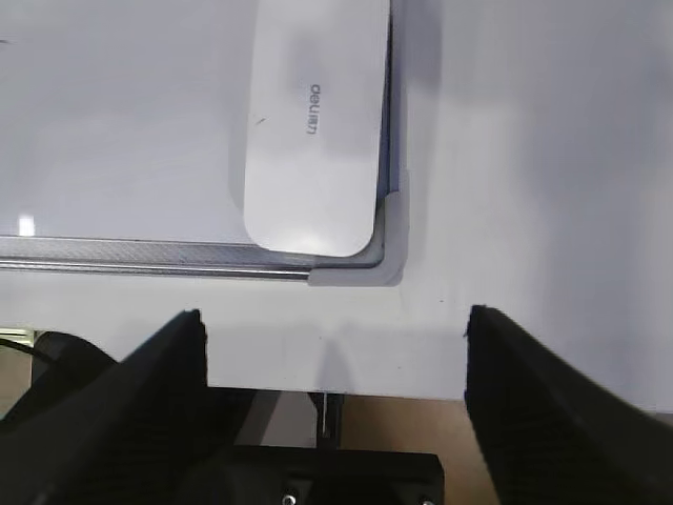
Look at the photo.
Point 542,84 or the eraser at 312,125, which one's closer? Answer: The eraser at 312,125.
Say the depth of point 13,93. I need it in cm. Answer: 28.6 cm.
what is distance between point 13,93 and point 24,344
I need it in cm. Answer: 13.9 cm.
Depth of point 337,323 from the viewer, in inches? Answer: 11.1 in.
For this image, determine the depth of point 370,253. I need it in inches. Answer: 10.6 in.
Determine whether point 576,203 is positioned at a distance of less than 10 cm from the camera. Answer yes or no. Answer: No.
